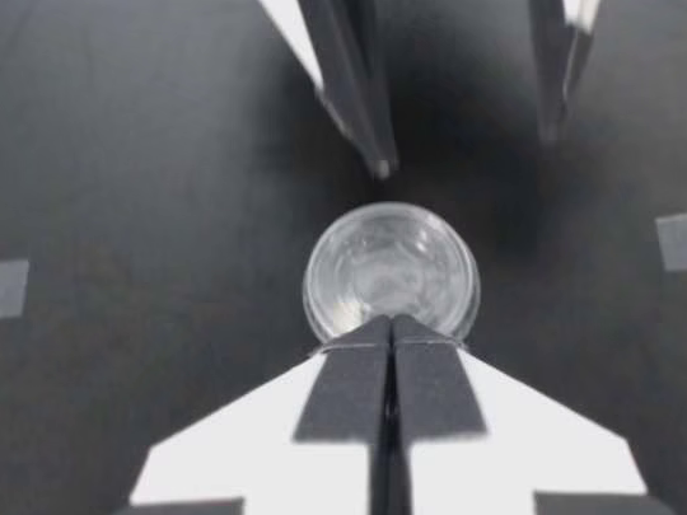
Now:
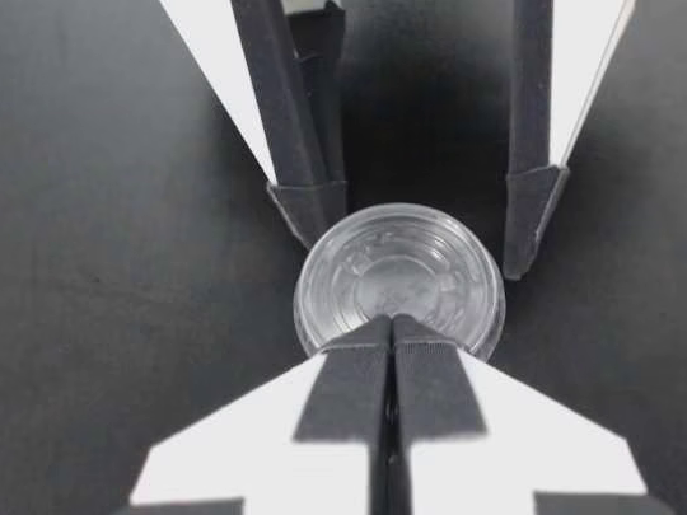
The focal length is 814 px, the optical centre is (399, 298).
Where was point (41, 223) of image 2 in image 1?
[78, 223]
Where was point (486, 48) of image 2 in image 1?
[464, 59]
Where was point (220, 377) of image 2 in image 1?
[241, 354]
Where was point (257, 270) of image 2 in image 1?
[269, 261]
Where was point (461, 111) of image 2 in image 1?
[442, 117]
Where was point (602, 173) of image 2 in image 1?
[565, 171]
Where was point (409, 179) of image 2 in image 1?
[398, 179]
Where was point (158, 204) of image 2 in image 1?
[180, 204]
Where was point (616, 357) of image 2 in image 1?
[576, 331]
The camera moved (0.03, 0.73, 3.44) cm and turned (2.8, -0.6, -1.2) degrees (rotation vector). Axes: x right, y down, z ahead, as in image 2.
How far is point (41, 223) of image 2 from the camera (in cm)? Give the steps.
Same point in image 1: (78, 223)
Lens distortion: small
Without the rotation = (78, 223) rotated by (-2.8, 0.6, 1.2) degrees = (90, 257)
Disparity in x = 90 - 41 = 49 px
Pixels from centre = 90 - 399 = -309 px
Depth = (focal length * move right - pixels from centre * move ahead) / disparity = (814 * 0.03 - (-309) * 3.44) / 49 = (24.42 - (-1062.96)) / 49 = 1087.38 / 49 = 22.2 cm
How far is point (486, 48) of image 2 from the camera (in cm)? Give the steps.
Same point in image 1: (464, 59)
Lens distortion: small
Without the rotation = (464, 59) rotated by (-2.8, 0.6, 1.2) degrees = (476, 103)
Disparity in y = 103 - 48 = 55 px
Pixels from centre = 103 - 298 = -195 px
Depth = (focal length * move down - pixels from centre * move ahead) / disparity = (814 * 0.73 - (-195) * 3.44) / 55 = (594.22 - (-670.8)) / 55 = 1265.02 / 55 = 23.0 cm
